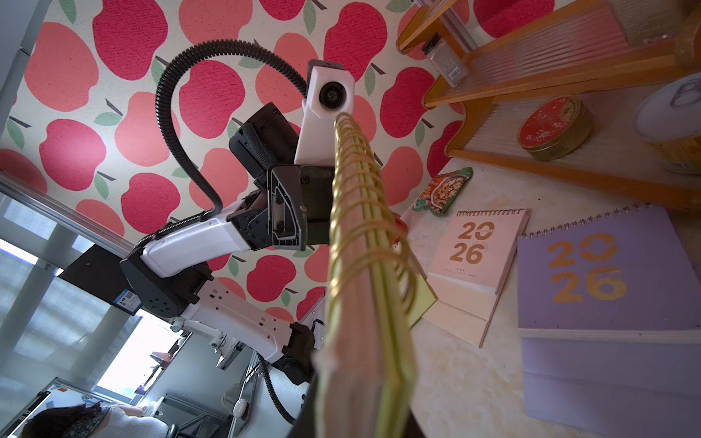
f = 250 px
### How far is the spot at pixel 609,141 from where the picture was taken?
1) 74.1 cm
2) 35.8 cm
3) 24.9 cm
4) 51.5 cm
2

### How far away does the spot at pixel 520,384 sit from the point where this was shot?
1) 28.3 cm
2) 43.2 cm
1

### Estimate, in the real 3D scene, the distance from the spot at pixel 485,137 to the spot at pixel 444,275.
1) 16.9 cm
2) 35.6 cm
2

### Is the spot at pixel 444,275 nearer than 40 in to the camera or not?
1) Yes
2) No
1

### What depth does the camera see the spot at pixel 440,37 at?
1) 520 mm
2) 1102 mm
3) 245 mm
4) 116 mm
1

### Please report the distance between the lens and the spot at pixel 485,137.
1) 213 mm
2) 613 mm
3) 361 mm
2

